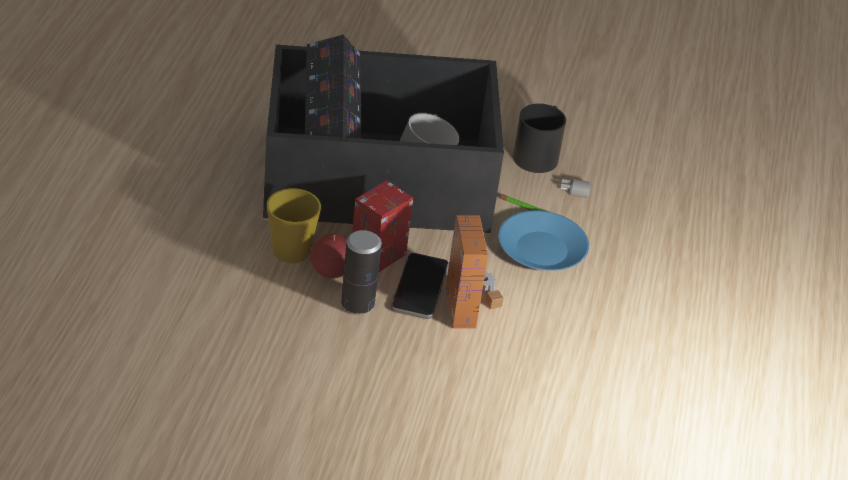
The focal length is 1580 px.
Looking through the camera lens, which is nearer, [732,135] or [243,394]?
[243,394]

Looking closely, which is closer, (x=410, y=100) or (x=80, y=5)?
(x=410, y=100)

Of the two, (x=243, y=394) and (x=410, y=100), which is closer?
(x=243, y=394)

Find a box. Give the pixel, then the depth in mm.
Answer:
(385,220), 2469 mm

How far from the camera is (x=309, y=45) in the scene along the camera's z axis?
2622mm

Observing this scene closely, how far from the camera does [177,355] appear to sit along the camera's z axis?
235.5 centimetres

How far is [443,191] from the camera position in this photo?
2580 millimetres

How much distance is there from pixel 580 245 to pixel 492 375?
0.34 metres

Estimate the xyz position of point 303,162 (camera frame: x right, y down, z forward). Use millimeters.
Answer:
(-194, -125, 2537)

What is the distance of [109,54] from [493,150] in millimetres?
820

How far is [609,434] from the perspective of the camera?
7.611 feet

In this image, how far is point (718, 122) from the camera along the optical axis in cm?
294.6

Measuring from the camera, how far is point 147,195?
8.618 feet

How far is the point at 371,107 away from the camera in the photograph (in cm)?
277.4

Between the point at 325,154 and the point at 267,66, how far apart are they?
47.3cm

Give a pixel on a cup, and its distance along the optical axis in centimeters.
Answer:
(292, 223), 246.3 centimeters

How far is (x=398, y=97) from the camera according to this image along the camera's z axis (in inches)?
108.68

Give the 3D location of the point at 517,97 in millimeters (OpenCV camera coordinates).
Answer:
(174, -266, 2944)

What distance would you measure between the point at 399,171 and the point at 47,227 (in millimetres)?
574
